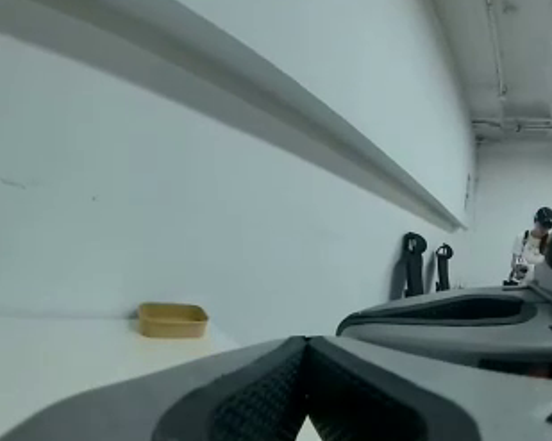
Which of the two, pixel (356, 143) or pixel (179, 206), is further from the camera? Tell me briefly.
Answer:
Between pixel (356, 143) and pixel (179, 206), the one lying at greater depth is pixel (356, 143).
Which of the two, pixel (376, 193) or pixel (106, 186), is further from the camera? Tell me briefly.
Answer:
Between pixel (376, 193) and pixel (106, 186), the one lying at greater depth is pixel (376, 193).
Which of the two, pixel (190, 122) or pixel (365, 108), is further from the camera? Tell me briefly.
Answer:
Between pixel (190, 122) and pixel (365, 108), the one lying at greater depth is pixel (365, 108).
What's the camera depth reading for pixel (109, 338)? No need to be exact. Tell me briefly.
Answer:
The camera sees pixel (109, 338) at a depth of 54 cm.
Next, the distance between pixel (109, 338) and pixel (365, 108). No need to be exact. Tell me briefly.
Answer:
The Euclidean distance from pixel (109, 338) to pixel (365, 108) measures 119 cm.
